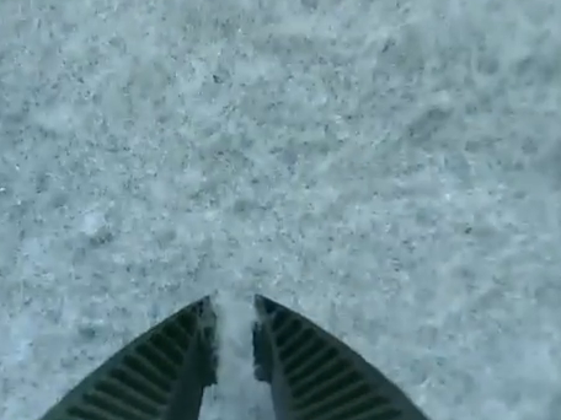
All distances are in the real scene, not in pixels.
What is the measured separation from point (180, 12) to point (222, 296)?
0.238 ft

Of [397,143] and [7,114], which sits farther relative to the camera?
[7,114]

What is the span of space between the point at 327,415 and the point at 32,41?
12.5 centimetres

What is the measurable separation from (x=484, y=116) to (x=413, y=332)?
0.050 m

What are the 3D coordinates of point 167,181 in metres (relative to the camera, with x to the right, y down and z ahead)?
(-0.029, -0.007, 0.141)

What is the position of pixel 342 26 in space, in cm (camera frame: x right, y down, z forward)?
(1.4, -4.3, 13.3)

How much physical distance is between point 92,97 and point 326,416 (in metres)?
0.102

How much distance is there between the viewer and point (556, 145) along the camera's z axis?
4.83 inches

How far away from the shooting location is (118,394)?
0.093 meters

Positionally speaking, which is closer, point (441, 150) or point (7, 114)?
point (441, 150)

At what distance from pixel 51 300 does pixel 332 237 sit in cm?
7.8

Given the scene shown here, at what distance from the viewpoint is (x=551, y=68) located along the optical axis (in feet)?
0.406

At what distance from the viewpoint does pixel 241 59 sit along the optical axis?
138 millimetres

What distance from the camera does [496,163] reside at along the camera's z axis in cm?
12.5

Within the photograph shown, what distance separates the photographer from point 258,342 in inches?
4.88

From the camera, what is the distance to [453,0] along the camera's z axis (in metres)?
0.128

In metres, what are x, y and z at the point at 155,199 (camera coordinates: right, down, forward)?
(-0.032, -0.003, 0.141)

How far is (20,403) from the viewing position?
14.7cm

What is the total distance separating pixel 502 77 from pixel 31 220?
123 mm

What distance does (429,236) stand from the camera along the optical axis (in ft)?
0.416

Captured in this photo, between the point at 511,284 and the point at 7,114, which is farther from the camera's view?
the point at 7,114
